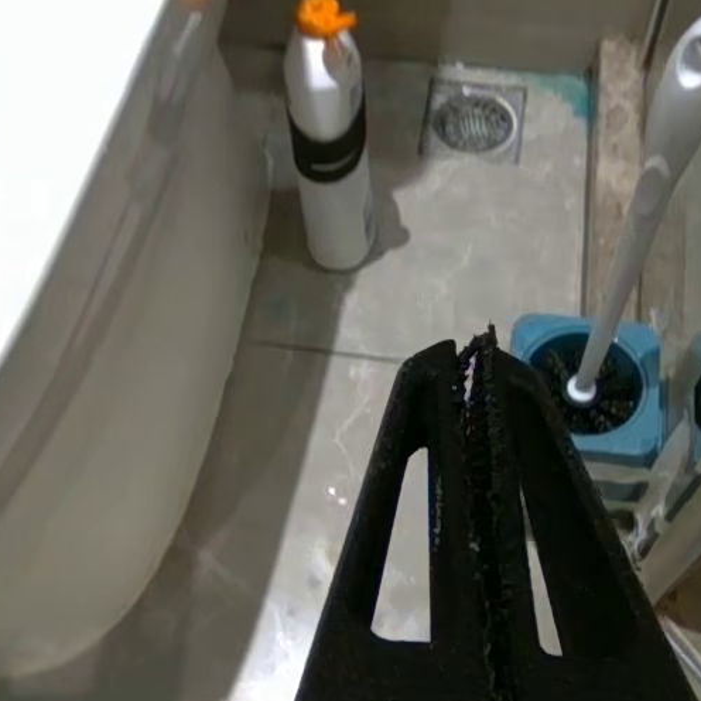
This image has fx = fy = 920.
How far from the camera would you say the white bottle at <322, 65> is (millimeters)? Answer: ~628 mm
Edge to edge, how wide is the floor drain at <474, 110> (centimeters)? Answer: ~9.2 cm
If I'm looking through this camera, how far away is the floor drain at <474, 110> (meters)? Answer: ~0.909 m
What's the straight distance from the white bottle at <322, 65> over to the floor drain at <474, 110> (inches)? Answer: ~12.5 in
